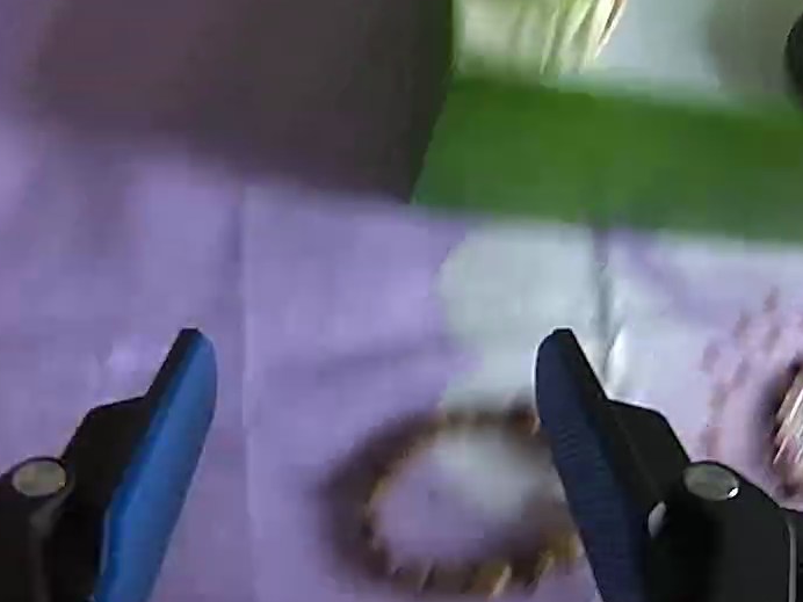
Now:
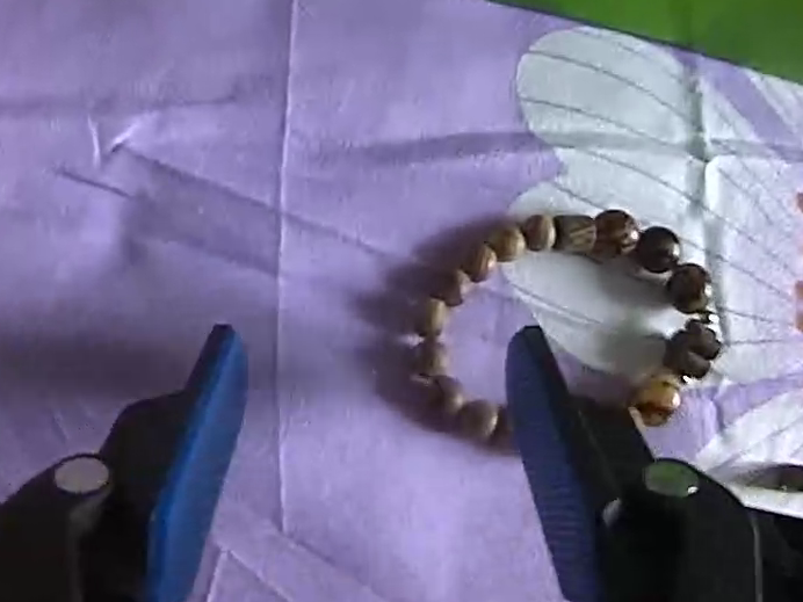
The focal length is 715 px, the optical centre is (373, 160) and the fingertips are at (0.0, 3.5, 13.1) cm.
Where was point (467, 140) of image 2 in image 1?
[397, 347]
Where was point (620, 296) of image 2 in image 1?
[535, 463]
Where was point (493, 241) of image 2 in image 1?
[424, 430]
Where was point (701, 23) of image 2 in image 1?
[614, 203]
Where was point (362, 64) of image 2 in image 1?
[306, 291]
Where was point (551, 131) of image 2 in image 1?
[470, 330]
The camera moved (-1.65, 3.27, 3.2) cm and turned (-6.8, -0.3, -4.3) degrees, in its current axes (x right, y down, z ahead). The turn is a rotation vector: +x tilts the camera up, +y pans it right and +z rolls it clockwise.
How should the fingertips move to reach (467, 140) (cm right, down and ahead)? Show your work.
Same point in image 1: (397, 347)
Lens distortion: small
Corrected for the turn = (397, 347) rotated by (6.8, 0.3, 4.3) degrees = (390, 260)
Disparity in y = 260 - 140 = 120 px
Pixels from centre = 260 - 160 = 100 px
Depth = (focal length * move down - pixels from centre * move ahead) / disparity = (715 * 3.27 - 100 * 3.2) / 120 = (2338.05 - 320) / 120 = 2018.05 / 120 = 16.8 cm
Right of the camera = (x - centre x) * depth / focal length = (467 - 373) * 16.8 / 715 = 2.2 cm
Down from the camera = (y - centre y) * depth / focal length = (140 - 160) * 16.8 / 715 = -0.5 cm
From the fingertips = (right, down, depth) - fingertips = (2.2, -0.5, 16.8) - (0.0, 3.5, 13.1) = (2.2, -4.0, 3.7) cm
Between the fingers? no
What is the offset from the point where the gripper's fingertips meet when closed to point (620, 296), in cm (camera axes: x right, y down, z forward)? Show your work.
Same point in image 1: (535, 463)
Lens distortion: significant, but it mostly cancels in the depth
Corrected for the turn = (535, 463) rotated by (6.8, 0.3, 4.3) degrees = (513, 378)
Disparity in x = 513 - 620 = -107 px
Pixels from centre = 513 - 373 = 140 px
Depth = (focal length * move right - pixels from centre * move ahead) / disparity = (715 * (-1.65) - 140 * 3.2) / (-107) = (-1179.75 - 448) / (-107) = -1627.75 / (-107) = 15.2 cm
Right of the camera ~ 5.6 cm
Down from the camera ~ 3.1 cm
From the fingertips = (right, down, depth) - fingertips = (5.6, 3.1, 15.2) - (0.0, 3.5, 13.1) = (5.6, -0.4, 2.1) cm
Between the fingers? no
